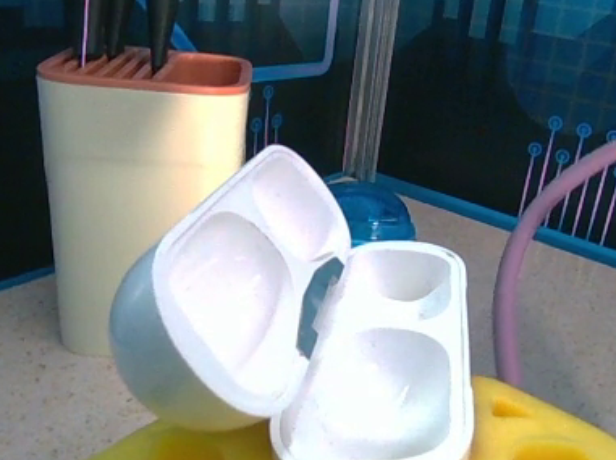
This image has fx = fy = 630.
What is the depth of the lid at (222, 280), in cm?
7.2
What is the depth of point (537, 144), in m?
0.808
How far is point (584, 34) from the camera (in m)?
0.746
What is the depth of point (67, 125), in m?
0.384
